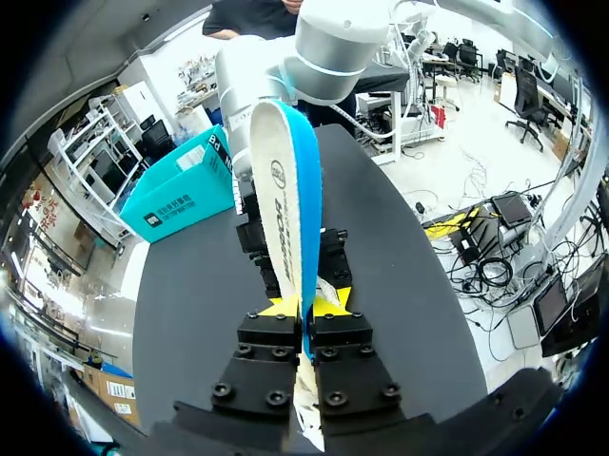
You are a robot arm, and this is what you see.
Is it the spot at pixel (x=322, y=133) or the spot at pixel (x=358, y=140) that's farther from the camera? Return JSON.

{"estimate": "spot at pixel (x=358, y=140)"}

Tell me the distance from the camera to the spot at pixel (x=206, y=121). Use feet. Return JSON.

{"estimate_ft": 9.5}

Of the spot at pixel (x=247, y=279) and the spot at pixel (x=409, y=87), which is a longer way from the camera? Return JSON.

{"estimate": "spot at pixel (x=409, y=87)"}

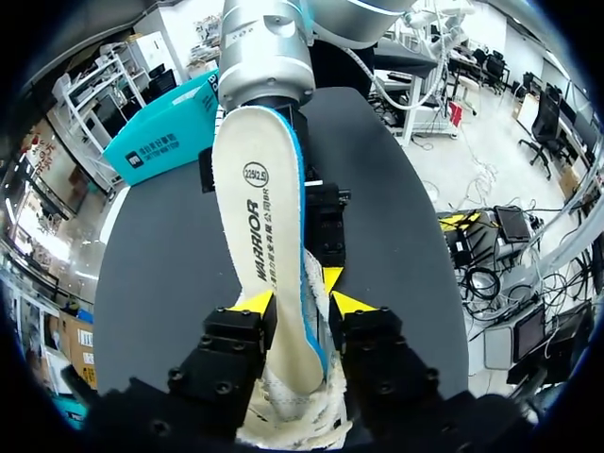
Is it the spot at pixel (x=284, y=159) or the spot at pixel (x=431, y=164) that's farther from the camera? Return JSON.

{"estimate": "spot at pixel (x=431, y=164)"}

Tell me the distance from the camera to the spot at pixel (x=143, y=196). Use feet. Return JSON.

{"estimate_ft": 1.2}

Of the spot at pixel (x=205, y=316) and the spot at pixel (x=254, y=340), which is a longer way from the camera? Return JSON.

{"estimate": "spot at pixel (x=205, y=316)"}

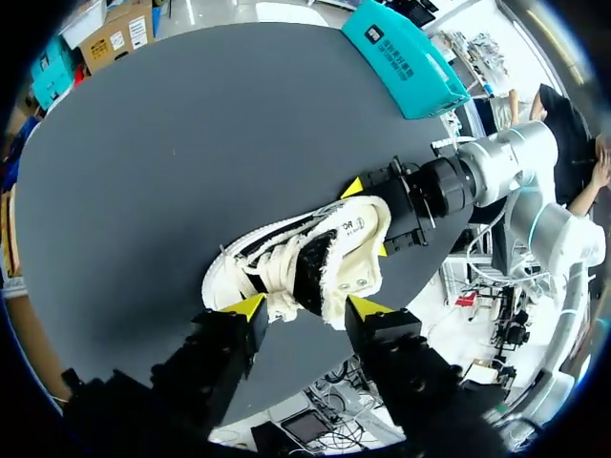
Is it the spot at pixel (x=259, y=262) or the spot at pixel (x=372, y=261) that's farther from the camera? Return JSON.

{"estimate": "spot at pixel (x=372, y=261)"}

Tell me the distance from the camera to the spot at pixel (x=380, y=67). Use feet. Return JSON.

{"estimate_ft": 1.2}

